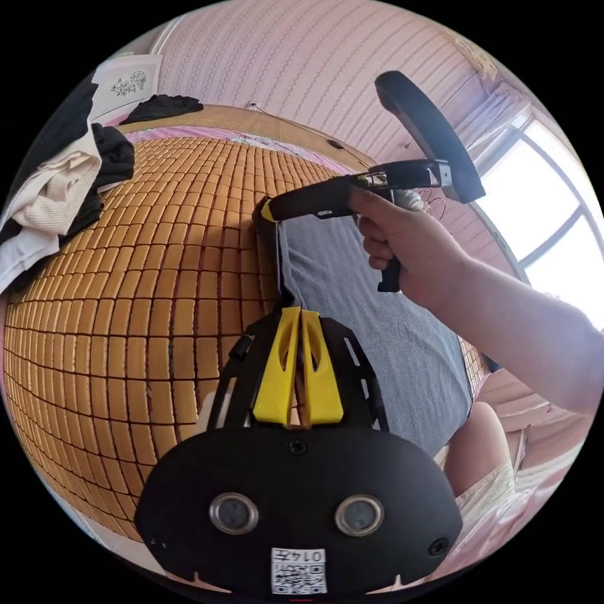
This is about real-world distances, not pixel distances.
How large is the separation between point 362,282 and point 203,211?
342 millimetres

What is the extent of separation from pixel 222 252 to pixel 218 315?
0.107 metres

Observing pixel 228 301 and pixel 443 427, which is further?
pixel 443 427

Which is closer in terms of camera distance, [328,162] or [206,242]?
[206,242]

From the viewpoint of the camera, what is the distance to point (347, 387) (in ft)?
0.231

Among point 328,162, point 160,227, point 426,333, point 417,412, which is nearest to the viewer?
point 160,227

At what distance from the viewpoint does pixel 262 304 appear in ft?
0.791

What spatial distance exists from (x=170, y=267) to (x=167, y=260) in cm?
1.5

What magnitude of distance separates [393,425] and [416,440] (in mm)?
84

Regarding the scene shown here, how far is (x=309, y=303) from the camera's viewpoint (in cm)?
27.7

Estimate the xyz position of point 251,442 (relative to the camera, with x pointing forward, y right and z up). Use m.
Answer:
(0.046, -0.017, -0.044)

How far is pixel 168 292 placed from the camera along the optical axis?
0.188m

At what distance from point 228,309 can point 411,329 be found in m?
0.369

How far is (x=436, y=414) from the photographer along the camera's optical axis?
285mm

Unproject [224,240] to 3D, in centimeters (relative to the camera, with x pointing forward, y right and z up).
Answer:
(26.1, -13.0, 10.9)

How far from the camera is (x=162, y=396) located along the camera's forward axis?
13.9cm

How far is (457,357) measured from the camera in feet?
1.355

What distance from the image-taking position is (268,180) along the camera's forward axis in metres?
0.396

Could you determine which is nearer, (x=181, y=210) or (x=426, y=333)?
(x=181, y=210)

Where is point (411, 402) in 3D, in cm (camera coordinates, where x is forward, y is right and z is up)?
(27.2, 20.6, -18.0)

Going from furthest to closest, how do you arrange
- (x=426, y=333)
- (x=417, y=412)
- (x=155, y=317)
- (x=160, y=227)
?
1. (x=426, y=333)
2. (x=417, y=412)
3. (x=160, y=227)
4. (x=155, y=317)

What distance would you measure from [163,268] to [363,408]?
0.901 ft

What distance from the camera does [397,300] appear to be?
0.382 m
